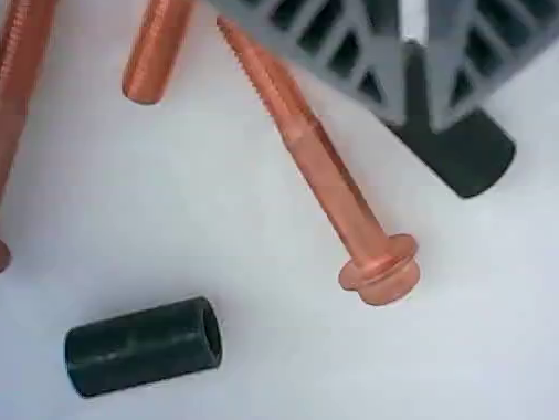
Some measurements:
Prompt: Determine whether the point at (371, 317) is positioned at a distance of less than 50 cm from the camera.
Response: yes

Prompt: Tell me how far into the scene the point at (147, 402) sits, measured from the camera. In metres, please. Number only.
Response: 0.207

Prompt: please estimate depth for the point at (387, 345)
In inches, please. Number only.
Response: 8.6

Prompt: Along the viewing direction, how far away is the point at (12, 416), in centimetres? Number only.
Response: 20.5

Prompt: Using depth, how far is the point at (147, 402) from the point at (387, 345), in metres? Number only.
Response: 0.105

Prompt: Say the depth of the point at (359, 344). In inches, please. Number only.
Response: 8.5

